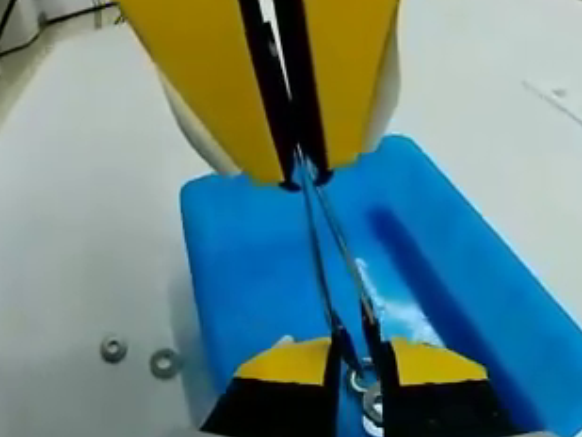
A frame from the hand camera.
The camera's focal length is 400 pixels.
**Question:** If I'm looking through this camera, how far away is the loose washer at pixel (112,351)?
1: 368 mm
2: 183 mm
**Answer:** 2

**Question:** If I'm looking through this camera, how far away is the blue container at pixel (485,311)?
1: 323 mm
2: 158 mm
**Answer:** 2

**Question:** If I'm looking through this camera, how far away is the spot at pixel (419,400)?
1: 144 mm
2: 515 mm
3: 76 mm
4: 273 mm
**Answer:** 3

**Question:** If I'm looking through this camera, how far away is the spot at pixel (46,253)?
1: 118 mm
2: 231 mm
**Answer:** 2

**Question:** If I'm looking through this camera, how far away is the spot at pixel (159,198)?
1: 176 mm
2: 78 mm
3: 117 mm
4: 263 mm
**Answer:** 4

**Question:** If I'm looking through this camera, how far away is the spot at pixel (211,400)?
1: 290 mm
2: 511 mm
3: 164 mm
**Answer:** 3

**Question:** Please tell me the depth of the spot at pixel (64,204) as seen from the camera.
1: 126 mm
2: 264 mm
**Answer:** 2

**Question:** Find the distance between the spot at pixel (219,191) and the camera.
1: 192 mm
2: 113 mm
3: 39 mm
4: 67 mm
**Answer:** 1

